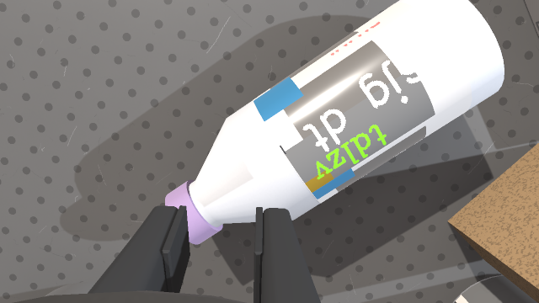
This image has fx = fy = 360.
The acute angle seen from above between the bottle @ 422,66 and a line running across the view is 34°.
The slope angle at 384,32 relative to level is 48°.
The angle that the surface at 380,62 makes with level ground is 27°.
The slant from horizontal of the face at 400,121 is 22°.
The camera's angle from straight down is 9°.
